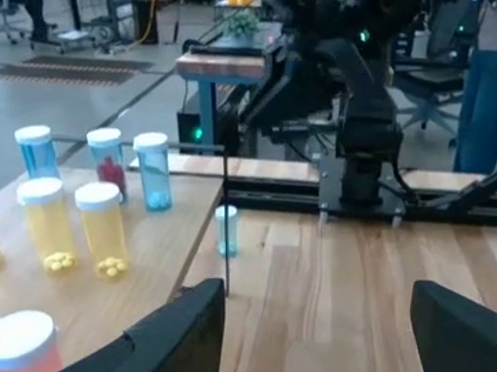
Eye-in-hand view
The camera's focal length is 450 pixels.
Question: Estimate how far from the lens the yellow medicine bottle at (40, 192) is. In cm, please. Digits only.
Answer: 27.9

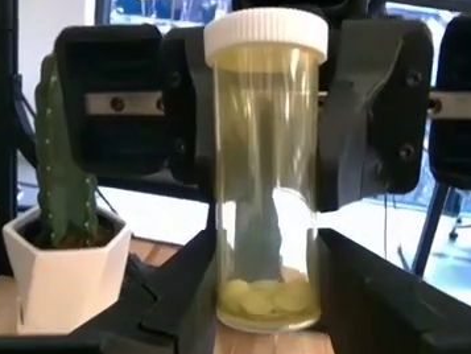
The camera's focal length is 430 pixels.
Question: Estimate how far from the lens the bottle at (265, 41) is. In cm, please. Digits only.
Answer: 9.0

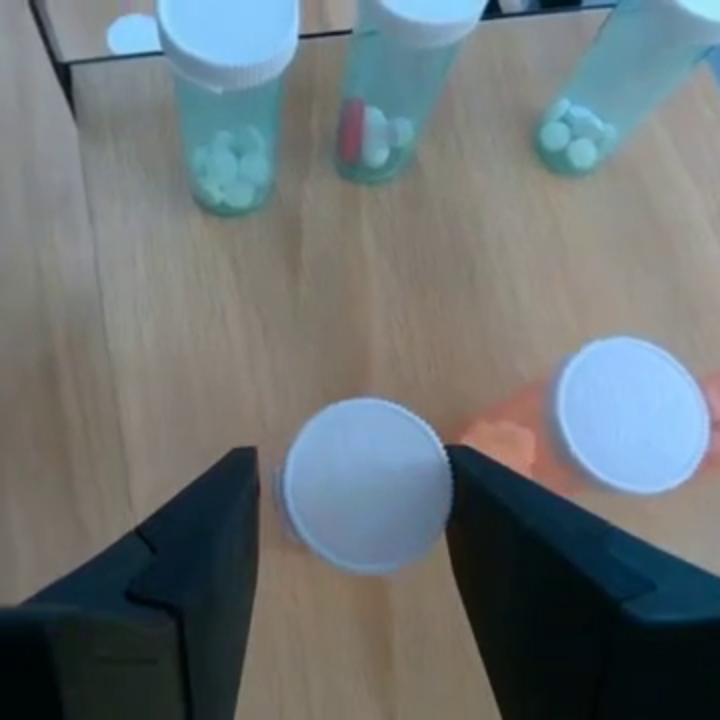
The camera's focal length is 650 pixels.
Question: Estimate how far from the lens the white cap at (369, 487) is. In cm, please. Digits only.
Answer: 9.9

